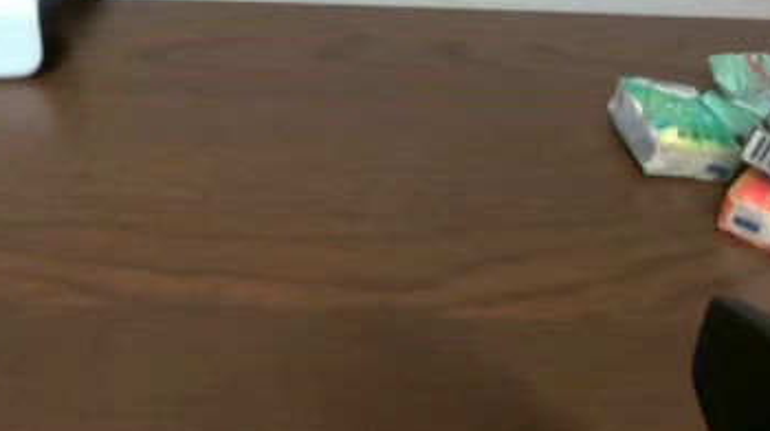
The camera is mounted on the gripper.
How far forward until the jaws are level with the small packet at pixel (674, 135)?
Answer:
about 29.4 centimeters
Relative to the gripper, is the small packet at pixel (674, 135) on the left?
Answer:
no
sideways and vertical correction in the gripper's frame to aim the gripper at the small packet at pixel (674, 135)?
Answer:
right: 20.1 centimeters; down: 10.9 centimeters
